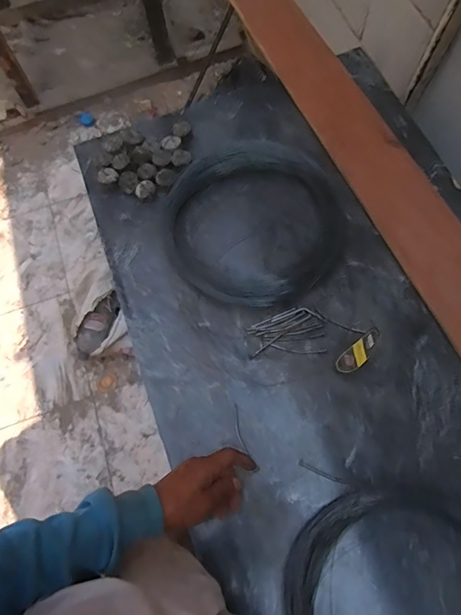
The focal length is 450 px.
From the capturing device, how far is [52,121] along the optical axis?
1875 millimetres

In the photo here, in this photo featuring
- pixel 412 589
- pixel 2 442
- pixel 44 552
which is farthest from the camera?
pixel 2 442

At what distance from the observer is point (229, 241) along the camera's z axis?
769 mm

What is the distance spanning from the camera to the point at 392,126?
83.0 centimetres

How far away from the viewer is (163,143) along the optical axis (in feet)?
2.714

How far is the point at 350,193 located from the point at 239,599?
0.635 m

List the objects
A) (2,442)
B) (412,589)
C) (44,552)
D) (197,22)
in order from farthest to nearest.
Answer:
(197,22) → (2,442) → (412,589) → (44,552)

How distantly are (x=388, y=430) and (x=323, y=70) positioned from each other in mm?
678

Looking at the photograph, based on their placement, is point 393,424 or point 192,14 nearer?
point 393,424

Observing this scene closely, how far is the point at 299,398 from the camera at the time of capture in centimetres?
65.7

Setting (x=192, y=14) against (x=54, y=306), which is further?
(x=192, y=14)

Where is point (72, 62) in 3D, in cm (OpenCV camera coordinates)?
(-72.4, -112.1, 205.9)

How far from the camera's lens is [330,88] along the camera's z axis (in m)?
0.864

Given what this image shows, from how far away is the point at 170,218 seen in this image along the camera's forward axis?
0.776 metres

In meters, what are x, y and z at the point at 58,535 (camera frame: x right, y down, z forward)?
(-0.163, 0.216, 0.427)

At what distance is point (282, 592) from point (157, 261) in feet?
1.677

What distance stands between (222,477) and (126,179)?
0.541 meters

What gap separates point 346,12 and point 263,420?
3.640 feet

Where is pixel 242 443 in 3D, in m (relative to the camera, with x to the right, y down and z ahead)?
(0.016, 0.193, 0.638)

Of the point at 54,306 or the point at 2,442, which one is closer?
the point at 2,442

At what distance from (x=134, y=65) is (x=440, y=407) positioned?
1869mm

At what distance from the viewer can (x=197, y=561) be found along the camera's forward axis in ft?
1.904

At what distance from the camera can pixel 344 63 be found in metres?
0.886
